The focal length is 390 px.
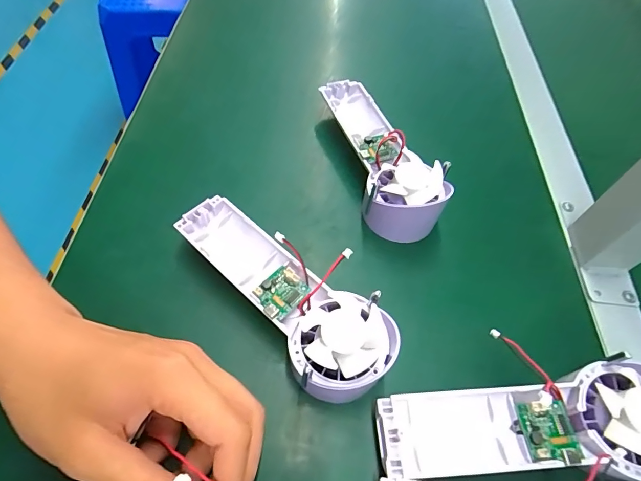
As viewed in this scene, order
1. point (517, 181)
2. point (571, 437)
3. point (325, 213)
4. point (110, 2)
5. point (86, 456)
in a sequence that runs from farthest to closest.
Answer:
point (110, 2), point (517, 181), point (325, 213), point (571, 437), point (86, 456)

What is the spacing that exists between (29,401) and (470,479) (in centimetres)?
22.1

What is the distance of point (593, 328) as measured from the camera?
297mm

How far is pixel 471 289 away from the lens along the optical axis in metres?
0.327

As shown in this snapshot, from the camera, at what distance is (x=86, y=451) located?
17.3 cm

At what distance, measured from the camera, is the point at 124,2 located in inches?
39.65

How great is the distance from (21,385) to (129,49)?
3.473ft

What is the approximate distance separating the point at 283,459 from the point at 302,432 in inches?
0.72

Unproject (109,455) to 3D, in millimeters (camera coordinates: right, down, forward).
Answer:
(-95, 97, 176)

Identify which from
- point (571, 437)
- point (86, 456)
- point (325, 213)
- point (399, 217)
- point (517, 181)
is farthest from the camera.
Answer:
point (517, 181)

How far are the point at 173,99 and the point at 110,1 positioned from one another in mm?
872

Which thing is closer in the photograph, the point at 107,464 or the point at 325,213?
the point at 107,464

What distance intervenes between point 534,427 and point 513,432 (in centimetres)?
1.3

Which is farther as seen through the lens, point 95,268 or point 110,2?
point 110,2

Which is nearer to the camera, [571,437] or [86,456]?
[86,456]

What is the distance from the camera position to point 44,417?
17.6 cm

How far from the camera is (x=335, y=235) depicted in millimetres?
316

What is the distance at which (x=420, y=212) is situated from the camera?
28.6 cm

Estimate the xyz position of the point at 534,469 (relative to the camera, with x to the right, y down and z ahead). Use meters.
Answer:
(0.116, 0.124, 0.211)

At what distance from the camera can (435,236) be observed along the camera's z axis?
1.089 ft

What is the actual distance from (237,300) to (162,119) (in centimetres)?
20.7

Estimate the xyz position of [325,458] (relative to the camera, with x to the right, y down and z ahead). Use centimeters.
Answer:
(0.3, 13.2, 23.6)

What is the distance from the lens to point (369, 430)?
24.5 cm
